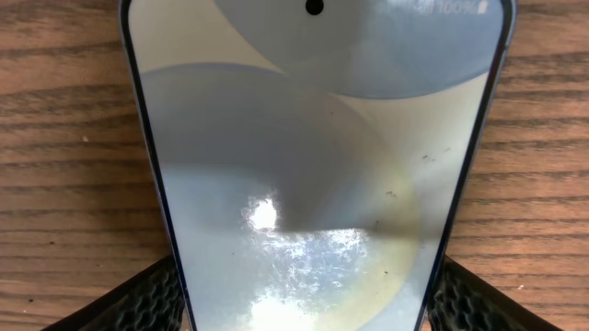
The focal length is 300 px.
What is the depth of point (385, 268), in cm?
8.7
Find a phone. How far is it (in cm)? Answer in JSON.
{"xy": [314, 99], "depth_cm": 6.6}
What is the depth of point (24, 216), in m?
0.087
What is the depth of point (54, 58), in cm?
6.7
